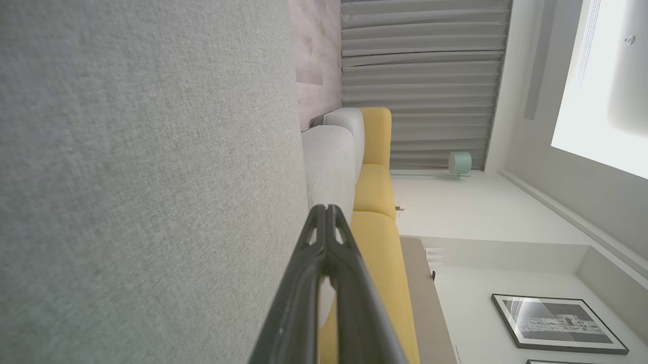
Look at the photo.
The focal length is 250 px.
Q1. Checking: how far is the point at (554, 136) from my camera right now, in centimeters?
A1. 247.6

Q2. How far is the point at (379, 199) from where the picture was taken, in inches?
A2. 75.4

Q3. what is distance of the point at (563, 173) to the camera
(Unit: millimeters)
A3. 2358

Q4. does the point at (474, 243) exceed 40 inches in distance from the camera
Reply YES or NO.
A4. YES

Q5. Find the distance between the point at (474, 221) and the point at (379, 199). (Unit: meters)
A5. 0.969

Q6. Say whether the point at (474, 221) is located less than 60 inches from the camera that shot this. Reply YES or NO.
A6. NO

